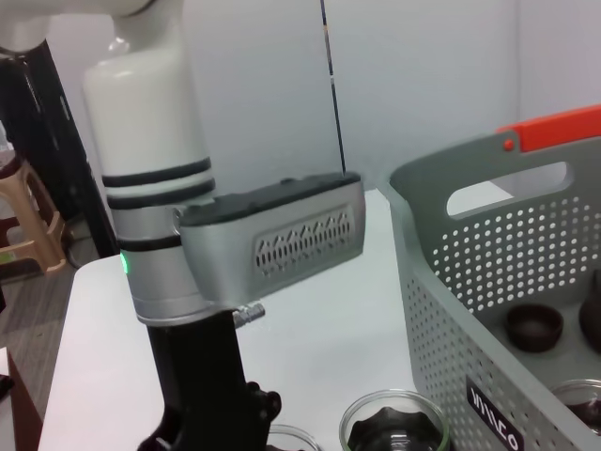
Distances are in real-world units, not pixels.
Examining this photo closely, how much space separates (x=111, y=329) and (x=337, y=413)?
294mm

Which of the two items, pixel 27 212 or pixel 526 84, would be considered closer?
pixel 526 84

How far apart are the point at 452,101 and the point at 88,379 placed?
64.6 centimetres

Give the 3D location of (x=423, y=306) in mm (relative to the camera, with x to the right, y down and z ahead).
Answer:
(80, 54, 390)

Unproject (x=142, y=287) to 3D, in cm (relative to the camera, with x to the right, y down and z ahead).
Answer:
(-8.7, 3.2, 30.3)

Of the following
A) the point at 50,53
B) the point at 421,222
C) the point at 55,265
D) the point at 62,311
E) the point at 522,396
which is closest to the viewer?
the point at 522,396

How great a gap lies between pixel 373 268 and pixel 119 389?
29.7 centimetres

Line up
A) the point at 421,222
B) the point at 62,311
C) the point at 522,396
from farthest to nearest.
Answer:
the point at 62,311
the point at 421,222
the point at 522,396

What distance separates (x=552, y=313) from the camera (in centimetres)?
50.9

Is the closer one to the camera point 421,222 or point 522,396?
point 522,396

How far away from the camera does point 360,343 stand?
1.783 ft

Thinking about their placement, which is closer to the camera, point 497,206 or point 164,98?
point 164,98

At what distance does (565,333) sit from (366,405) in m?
0.212

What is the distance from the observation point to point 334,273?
2.160 feet

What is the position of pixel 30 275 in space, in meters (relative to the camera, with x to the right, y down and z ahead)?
(-1.140, 0.195, 2.376)

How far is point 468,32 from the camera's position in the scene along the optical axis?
0.837 metres

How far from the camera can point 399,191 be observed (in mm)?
433

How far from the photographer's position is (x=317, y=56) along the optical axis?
0.864 meters

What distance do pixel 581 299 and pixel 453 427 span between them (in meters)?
0.225

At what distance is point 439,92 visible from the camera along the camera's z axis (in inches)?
34.82

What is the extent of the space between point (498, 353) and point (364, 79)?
2.186ft

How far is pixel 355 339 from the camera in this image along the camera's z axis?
54.9cm

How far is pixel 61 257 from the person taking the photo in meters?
2.453
